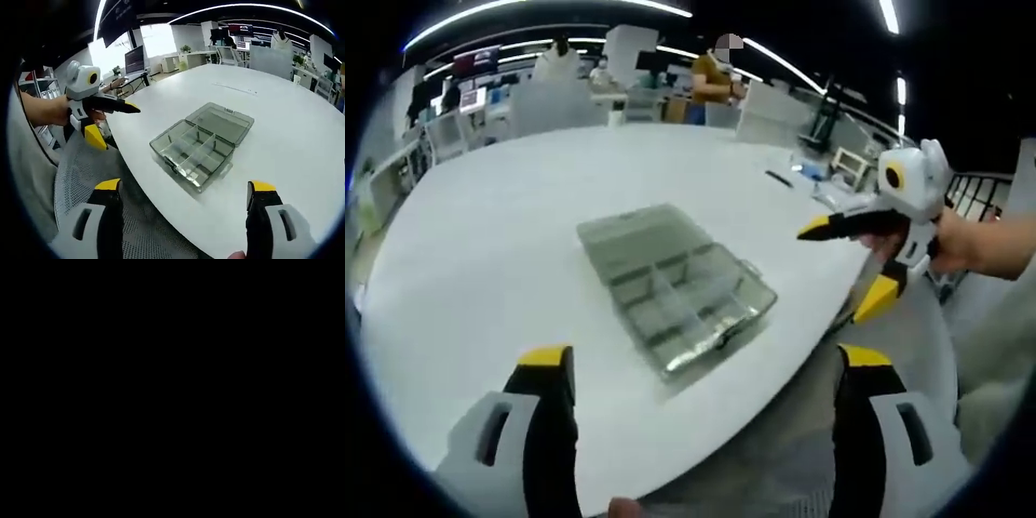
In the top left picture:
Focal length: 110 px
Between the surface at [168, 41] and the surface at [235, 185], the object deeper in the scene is the surface at [168, 41].
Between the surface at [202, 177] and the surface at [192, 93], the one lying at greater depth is the surface at [192, 93].
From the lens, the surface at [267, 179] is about 174 mm away.
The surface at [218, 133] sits 288 mm from the camera.
